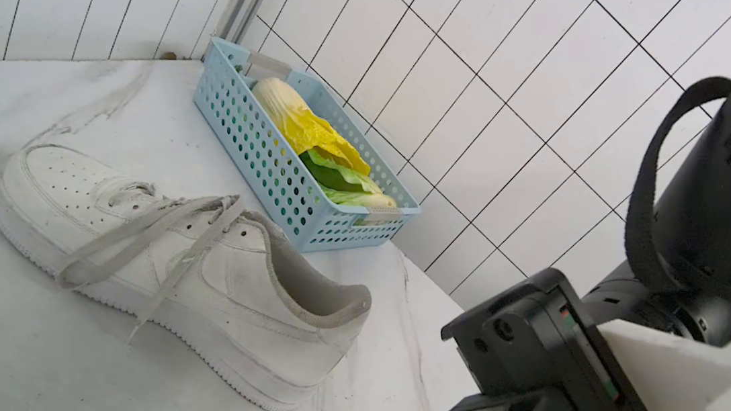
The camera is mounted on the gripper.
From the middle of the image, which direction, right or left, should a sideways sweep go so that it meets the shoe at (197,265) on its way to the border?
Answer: Left
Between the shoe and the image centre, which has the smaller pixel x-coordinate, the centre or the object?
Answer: The object
